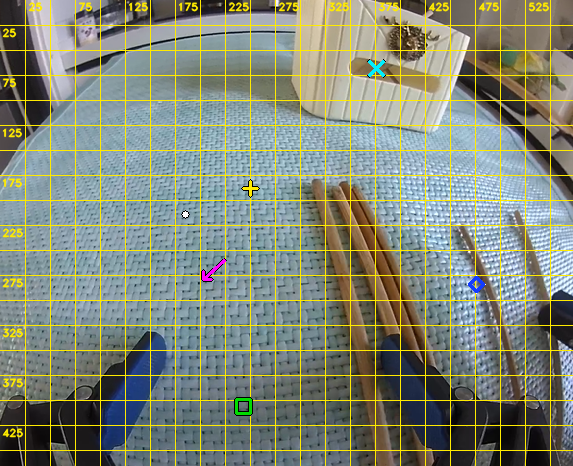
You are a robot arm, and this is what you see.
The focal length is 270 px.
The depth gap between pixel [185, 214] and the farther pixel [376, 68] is 2 in.
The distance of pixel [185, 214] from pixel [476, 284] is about 7 in.
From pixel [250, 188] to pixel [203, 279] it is 3 in.
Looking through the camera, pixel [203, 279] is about 5 in away.
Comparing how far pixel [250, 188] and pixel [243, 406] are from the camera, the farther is pixel [250, 188].
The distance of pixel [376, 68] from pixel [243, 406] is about 10 in.
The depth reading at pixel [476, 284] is 5 in.
